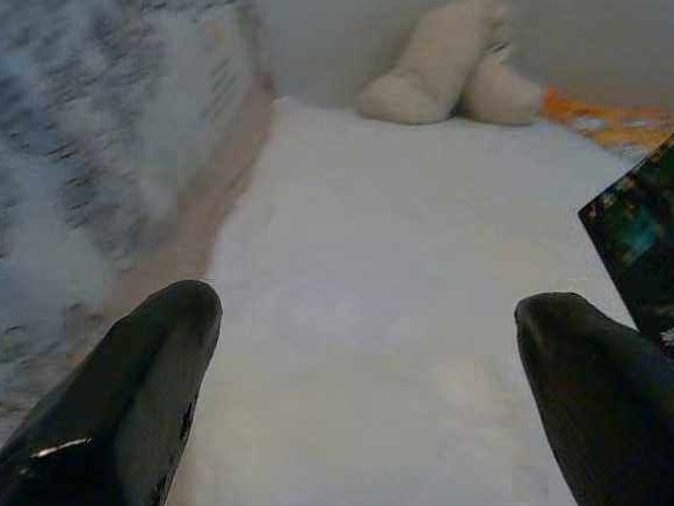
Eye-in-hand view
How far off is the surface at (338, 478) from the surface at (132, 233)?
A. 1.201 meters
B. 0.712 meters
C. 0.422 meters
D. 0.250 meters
D

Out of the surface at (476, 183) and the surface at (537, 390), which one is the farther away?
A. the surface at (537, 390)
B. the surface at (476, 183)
B

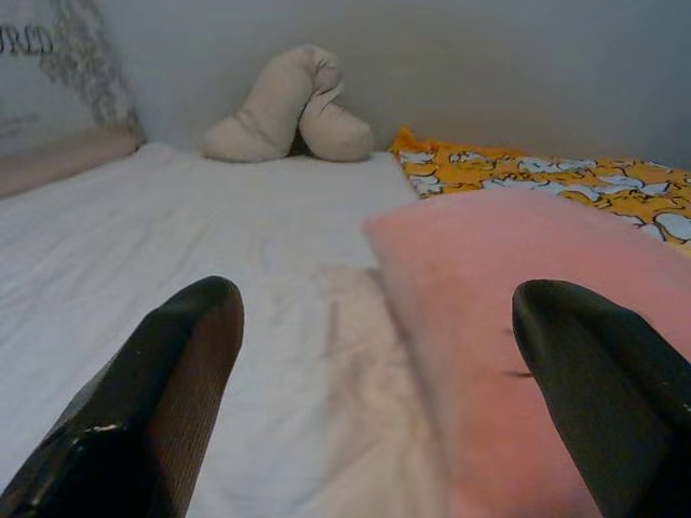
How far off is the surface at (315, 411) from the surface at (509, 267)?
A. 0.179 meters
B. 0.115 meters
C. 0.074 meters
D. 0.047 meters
A

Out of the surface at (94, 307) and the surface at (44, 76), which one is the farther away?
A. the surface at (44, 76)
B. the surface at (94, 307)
A

